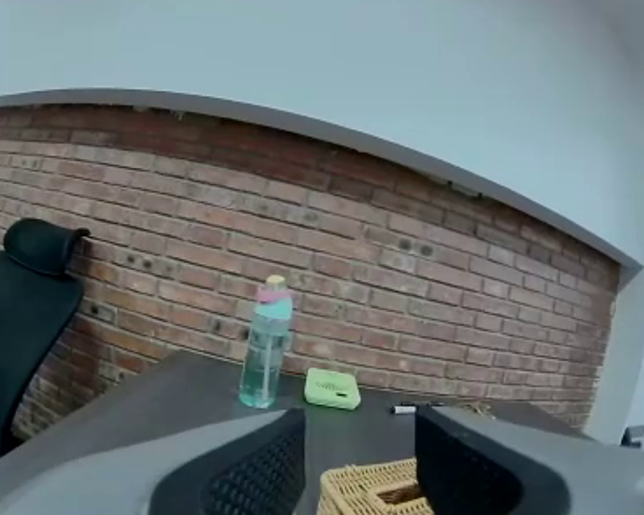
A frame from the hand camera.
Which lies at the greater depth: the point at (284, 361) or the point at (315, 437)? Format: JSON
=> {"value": "point at (284, 361)"}
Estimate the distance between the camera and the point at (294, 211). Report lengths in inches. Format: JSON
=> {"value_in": 30.3}
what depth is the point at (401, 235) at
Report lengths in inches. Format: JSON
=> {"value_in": 30.4}
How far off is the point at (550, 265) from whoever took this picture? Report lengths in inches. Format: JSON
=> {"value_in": 30.7}
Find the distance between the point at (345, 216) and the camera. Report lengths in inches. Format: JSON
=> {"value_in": 30.4}
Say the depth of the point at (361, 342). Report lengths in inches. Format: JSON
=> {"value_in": 29.2}
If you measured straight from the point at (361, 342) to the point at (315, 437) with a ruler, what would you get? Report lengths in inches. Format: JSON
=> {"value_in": 13.6}
